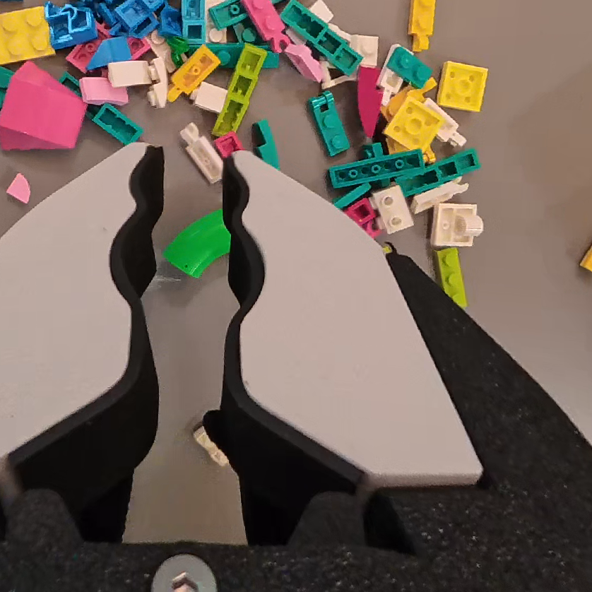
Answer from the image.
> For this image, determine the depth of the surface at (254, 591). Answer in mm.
around 55 millimeters
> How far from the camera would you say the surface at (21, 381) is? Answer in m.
around 0.070 meters
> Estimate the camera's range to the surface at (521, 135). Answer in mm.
around 231 millimeters
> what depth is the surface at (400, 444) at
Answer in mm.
around 73 millimeters
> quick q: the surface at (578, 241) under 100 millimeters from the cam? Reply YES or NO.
NO
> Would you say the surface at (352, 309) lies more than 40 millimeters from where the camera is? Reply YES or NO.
YES
